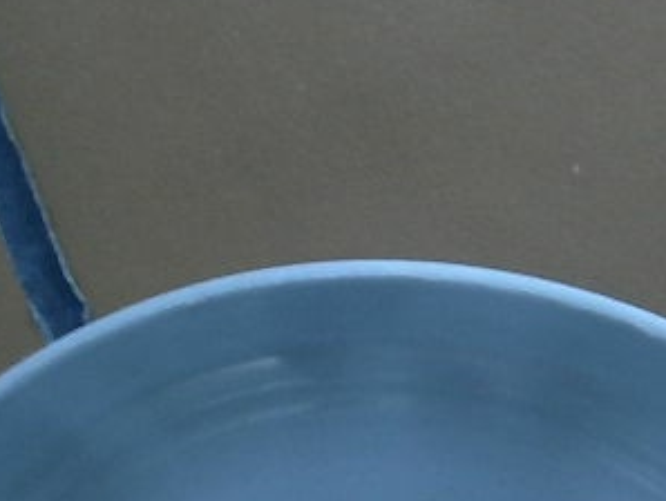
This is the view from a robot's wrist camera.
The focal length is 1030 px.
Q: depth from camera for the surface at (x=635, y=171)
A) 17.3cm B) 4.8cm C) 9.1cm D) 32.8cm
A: A
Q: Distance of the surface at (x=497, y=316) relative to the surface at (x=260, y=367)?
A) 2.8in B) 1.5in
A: B
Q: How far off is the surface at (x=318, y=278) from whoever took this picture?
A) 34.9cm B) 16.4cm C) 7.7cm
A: B
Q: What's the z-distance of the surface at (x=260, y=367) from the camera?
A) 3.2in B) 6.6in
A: B
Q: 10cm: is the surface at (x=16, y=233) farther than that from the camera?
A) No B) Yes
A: B
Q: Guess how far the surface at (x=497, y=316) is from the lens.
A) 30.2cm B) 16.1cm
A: B
